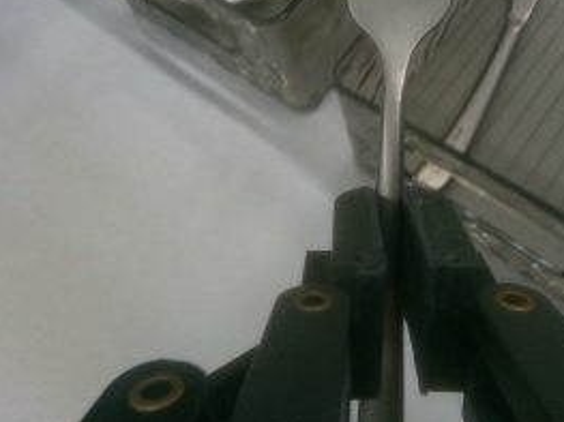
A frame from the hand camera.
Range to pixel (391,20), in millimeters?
121 millimeters
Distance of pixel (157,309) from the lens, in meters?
0.243 meters
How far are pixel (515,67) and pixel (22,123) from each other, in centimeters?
28.9 centimeters
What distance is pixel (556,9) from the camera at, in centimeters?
23.9 centimeters
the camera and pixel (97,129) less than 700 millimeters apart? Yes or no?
yes
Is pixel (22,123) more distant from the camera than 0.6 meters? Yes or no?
no
